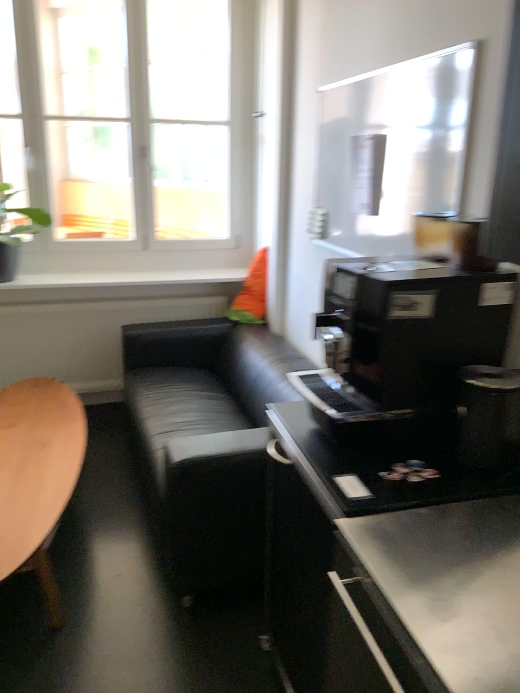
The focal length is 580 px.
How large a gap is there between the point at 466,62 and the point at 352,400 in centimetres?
99

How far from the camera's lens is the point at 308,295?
3131 millimetres

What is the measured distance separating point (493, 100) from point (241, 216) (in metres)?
2.66

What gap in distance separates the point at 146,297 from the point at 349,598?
294 centimetres

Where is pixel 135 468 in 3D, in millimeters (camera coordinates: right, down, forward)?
(-669, 701, 3133)

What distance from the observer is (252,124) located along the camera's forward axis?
3740 mm

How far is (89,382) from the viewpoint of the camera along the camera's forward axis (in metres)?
3.76

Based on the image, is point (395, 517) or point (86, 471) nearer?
point (395, 517)

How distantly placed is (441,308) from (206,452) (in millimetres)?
985

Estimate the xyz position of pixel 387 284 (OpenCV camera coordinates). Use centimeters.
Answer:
(30, -13, 134)

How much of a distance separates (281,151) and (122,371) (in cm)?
161

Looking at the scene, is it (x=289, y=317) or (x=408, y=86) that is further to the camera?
(x=289, y=317)

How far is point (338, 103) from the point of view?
2582 millimetres

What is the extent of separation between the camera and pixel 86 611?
82.9 inches

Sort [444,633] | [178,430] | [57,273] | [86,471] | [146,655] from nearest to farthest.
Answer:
[444,633] → [146,655] → [178,430] → [86,471] → [57,273]

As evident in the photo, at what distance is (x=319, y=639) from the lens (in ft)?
4.78

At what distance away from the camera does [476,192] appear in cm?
140

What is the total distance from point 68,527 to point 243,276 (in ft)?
6.42

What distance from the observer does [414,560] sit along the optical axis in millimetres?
1064

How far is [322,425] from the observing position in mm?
1518

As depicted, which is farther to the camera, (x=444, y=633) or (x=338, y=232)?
(x=338, y=232)

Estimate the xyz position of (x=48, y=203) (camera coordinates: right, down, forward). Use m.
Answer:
(-1.28, -0.83, 3.53)

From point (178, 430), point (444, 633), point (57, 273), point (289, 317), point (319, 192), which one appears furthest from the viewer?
point (57, 273)
